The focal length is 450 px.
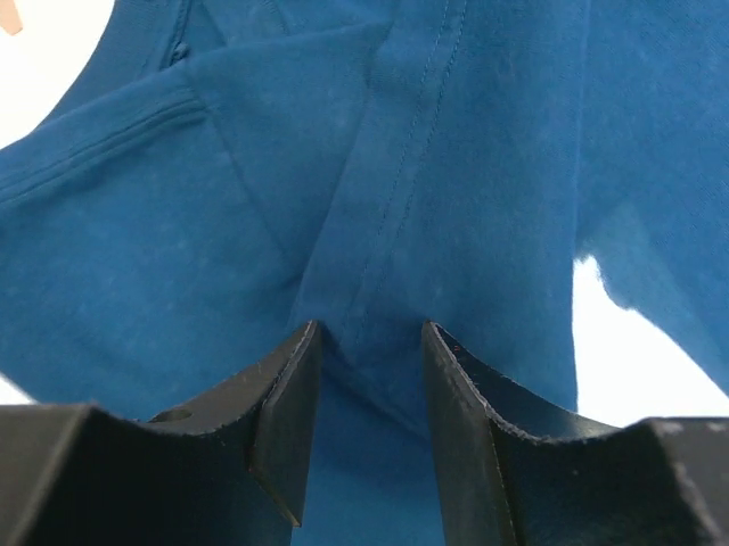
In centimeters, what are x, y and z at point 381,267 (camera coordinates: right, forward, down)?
(0.2, 15.1, -0.4)

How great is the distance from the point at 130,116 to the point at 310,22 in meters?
0.067

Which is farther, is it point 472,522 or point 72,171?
point 72,171

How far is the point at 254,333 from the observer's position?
15.8 cm

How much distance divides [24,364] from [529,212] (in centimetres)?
18.6

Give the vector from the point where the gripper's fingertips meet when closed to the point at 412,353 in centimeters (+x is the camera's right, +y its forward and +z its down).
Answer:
(1.5, 0.8, 0.8)

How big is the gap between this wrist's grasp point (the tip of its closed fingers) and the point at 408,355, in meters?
0.018

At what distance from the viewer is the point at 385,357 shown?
0.515ft

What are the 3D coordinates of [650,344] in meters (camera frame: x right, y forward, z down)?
(0.095, 0.153, 0.022)

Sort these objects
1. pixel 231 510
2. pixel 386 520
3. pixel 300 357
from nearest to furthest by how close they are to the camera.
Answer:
pixel 231 510 → pixel 300 357 → pixel 386 520

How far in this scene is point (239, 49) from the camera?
0.147 metres

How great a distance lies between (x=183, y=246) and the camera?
0.156 metres

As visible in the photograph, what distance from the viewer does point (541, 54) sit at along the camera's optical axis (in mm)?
138

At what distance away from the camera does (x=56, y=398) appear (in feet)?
0.535

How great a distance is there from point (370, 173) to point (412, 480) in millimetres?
111

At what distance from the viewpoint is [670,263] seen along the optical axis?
0.488ft

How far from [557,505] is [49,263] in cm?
17.6

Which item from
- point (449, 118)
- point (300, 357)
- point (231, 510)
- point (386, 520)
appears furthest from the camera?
point (386, 520)

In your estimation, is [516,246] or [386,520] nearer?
[516,246]

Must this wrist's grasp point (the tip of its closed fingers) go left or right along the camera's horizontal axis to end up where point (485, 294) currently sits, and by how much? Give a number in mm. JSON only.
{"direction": "right", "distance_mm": 39}

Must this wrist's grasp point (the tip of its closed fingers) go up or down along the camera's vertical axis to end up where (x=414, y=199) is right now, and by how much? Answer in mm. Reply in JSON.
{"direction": "up", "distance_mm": 45}

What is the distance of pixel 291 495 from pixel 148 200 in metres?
0.111

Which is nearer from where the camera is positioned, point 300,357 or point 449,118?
point 300,357

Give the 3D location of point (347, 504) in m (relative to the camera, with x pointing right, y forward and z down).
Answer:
(-0.010, 0.167, 0.084)

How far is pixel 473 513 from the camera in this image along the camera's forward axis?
7.4cm

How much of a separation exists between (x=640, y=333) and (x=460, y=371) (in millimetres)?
89

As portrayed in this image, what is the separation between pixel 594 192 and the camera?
0.147m
